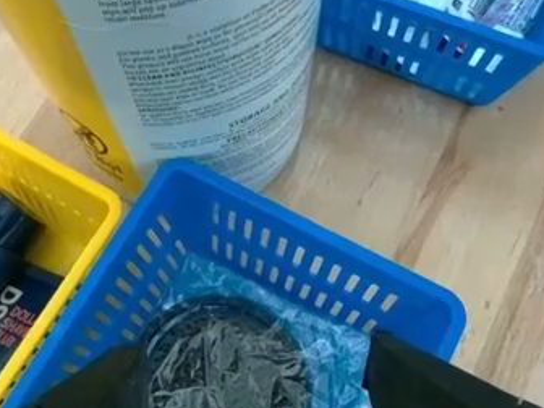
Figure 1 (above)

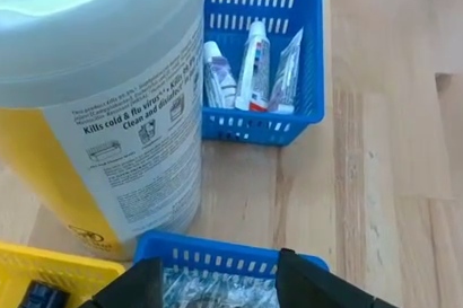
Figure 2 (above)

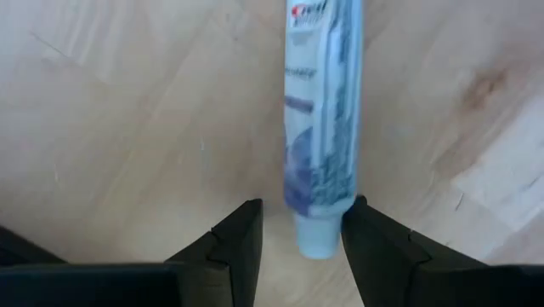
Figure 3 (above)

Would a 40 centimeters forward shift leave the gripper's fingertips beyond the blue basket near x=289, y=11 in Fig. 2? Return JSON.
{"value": true}
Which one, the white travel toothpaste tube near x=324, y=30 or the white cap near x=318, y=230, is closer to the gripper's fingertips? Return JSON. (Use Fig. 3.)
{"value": "white cap"}
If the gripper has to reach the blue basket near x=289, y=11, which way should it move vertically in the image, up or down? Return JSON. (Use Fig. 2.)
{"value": "up"}
